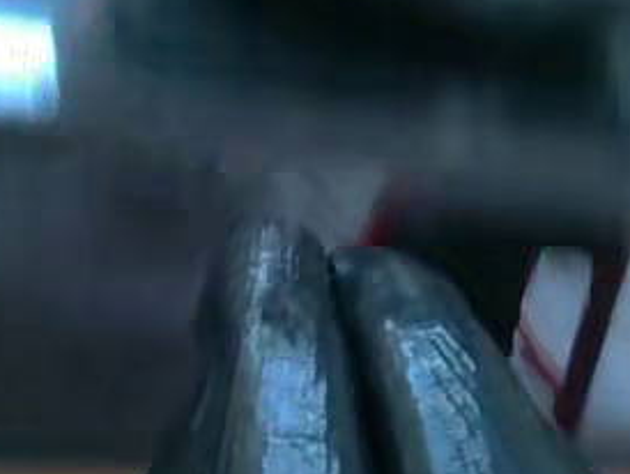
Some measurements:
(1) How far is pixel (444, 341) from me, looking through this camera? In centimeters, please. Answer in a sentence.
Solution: Pixel (444, 341) sits 7.3 cm from the camera.
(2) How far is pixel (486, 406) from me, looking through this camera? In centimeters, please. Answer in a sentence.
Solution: Pixel (486, 406) sits 6.7 cm from the camera.
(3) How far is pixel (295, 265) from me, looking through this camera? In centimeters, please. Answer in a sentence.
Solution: Pixel (295, 265) sits 8.3 cm from the camera.
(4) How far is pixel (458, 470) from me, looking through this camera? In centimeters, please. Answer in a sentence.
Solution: Pixel (458, 470) sits 6.2 cm from the camera.
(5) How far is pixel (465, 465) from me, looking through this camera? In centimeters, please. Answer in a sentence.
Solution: Pixel (465, 465) sits 6.3 cm from the camera.
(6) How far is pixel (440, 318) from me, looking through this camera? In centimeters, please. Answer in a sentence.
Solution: Pixel (440, 318) sits 7.6 cm from the camera.
